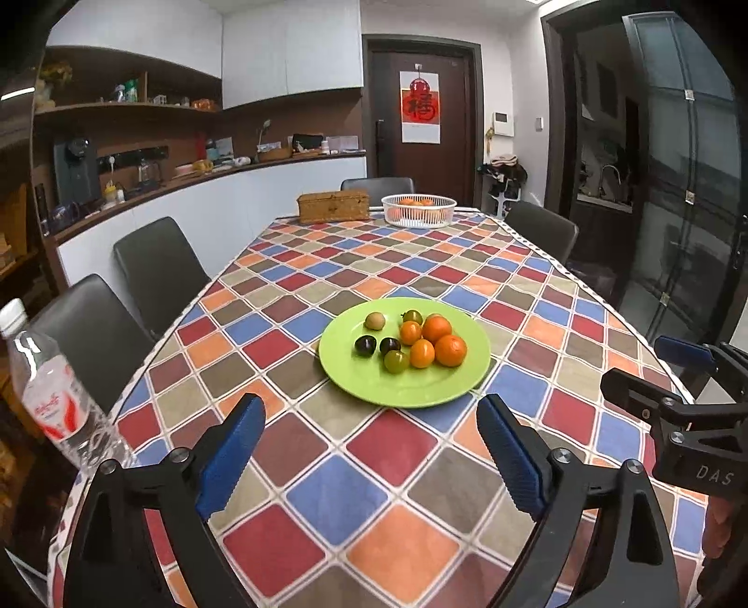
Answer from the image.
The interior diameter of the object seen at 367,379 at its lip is 20 cm.
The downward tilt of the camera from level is 30 deg.
